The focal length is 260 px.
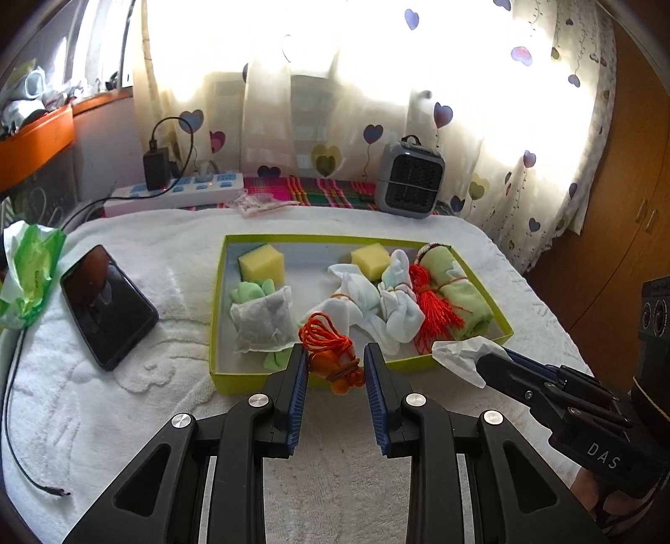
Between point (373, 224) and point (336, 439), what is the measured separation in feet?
1.043

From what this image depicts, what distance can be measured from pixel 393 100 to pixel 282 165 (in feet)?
0.847

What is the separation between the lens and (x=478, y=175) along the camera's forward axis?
1.876 feet

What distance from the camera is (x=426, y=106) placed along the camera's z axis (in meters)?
0.435

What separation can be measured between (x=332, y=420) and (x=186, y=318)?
0.492 ft

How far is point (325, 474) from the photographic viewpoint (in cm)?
13.7

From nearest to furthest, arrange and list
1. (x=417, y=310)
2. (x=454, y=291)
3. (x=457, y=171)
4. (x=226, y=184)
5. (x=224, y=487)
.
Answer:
(x=224, y=487) → (x=417, y=310) → (x=454, y=291) → (x=226, y=184) → (x=457, y=171)

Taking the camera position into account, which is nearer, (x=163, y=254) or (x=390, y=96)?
(x=163, y=254)

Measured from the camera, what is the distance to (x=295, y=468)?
137mm

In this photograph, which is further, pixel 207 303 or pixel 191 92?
pixel 191 92

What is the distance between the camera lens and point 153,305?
196mm

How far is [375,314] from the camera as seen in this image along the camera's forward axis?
0.732 feet

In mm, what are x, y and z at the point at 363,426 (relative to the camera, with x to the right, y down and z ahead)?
(21, 104, 168)

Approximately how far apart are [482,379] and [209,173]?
1.528ft

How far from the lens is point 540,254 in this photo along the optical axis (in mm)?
787

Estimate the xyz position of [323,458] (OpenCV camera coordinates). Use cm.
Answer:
(-0.7, 11.8, 14.6)

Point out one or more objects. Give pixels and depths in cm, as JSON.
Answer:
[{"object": "grey pouch", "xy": [263, 319], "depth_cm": 17.8}, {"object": "shallow green tray", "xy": [217, 334], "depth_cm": 17.4}]

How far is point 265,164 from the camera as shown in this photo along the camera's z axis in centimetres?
45.0
